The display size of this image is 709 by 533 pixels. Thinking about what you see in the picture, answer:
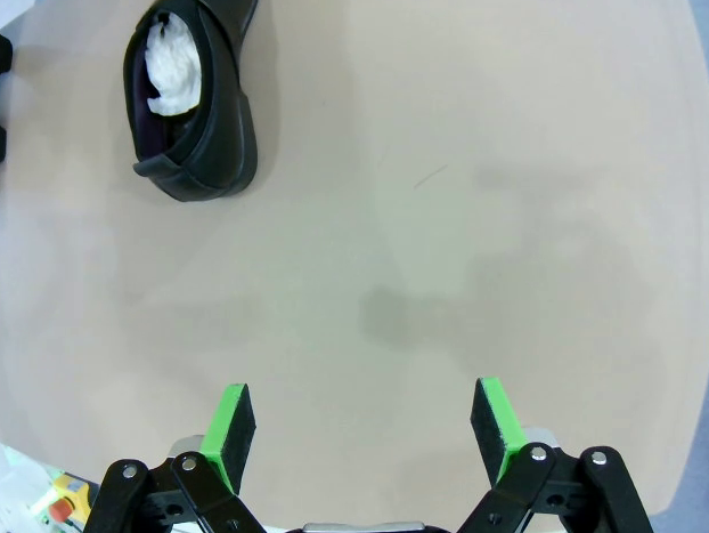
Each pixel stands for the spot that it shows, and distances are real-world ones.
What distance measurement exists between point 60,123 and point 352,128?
30.3cm

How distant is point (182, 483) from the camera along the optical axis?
7.8 cm

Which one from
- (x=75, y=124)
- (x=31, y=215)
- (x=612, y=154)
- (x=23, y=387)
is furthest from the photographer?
(x=23, y=387)

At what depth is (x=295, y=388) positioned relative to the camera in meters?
0.316

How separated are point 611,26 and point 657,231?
164 millimetres

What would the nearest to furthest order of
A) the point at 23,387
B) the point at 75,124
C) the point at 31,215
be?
the point at 75,124
the point at 31,215
the point at 23,387

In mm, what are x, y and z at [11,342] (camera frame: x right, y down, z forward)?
(-421, 92, 378)

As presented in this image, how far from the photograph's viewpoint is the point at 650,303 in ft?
0.860

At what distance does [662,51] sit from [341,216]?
29.9cm

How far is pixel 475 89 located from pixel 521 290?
14.7 cm

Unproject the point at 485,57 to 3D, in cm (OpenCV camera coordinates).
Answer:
(9.4, -15.1, 26.3)

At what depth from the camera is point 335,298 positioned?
302 millimetres

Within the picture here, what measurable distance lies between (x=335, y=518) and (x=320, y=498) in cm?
2.7

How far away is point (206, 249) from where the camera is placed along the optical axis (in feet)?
1.032

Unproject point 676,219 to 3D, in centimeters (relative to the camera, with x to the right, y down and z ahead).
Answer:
(24.9, -3.7, 25.1)

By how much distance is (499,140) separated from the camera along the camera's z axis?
0.269 m

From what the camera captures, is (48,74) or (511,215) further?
(48,74)

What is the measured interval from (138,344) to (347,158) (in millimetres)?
246

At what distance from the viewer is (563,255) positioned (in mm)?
271

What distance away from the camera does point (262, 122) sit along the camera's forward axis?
29.5cm

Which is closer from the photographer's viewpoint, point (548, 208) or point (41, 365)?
point (548, 208)

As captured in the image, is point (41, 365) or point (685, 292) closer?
point (685, 292)

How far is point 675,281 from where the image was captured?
25.6 centimetres
